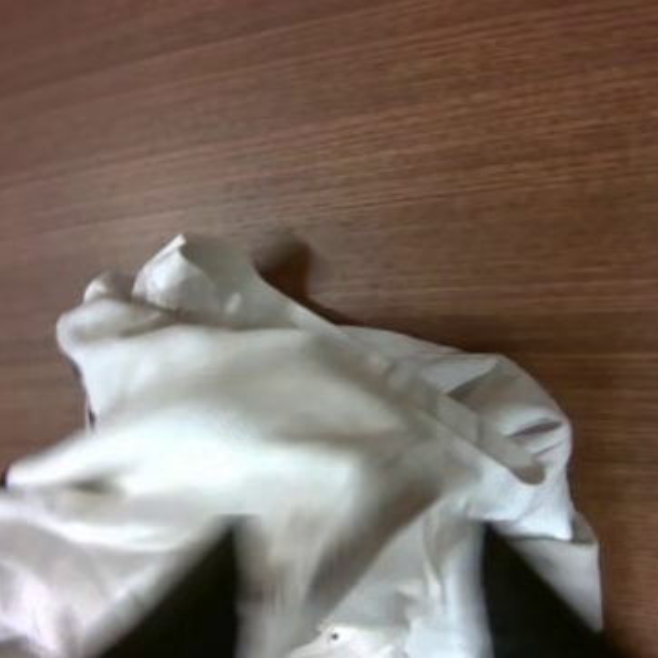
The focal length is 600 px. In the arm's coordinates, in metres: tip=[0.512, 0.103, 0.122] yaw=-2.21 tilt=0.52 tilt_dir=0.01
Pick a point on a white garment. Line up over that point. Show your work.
White garment: pixel (364, 437)
Spot straight below the gripper: (471, 436)
Gap right in the picture ≈ -0.031 m
Gap up in the picture ≈ 0.000 m
Picture right, in the arm's axes = (cos(yaw), sin(yaw)) = (cos(-2.21), sin(-2.21)) = (-0.597, -0.803)
Picture up, in the arm's axes = (-sin(yaw), cos(yaw)) = (0.803, -0.597)
Move = gap right × picture right + gap up × picture up = -0.031 × (-0.597, -0.803) + 0.000 × (0.803, -0.597) = (0.019, 0.025) m
New position = tip + move = (0.512, 0.103) + (0.019, 0.025) = (0.531, 0.128) m
Length of the move = √(0.019² + 0.025²) = 0.031 m
Already lined up (within 0.02 m)? 0.031 ≥ 0.02, so no
